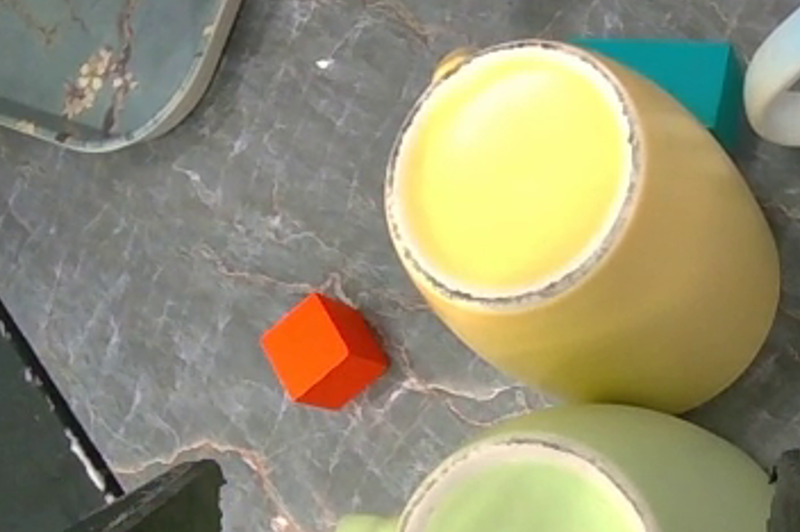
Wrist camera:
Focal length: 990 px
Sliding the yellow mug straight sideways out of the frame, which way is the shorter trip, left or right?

right

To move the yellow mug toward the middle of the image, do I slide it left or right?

left

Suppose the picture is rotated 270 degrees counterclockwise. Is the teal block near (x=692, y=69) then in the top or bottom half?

bottom

